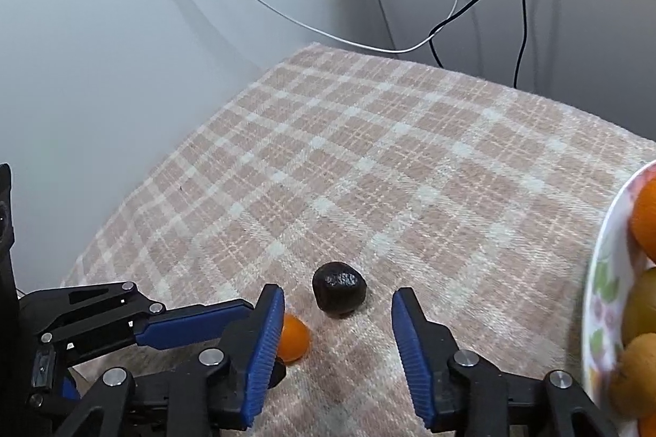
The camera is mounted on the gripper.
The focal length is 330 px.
Does the left side of the frame lie nearer to the beige checked cloth @ [461, 189] than the right side does?
Options: no | yes
=> no
Which side of centre would the white floral plate @ [606, 266] appear on in a copy of this photo wrongly mirrored left-to-right twice, left or right?
Options: left | right
=> right
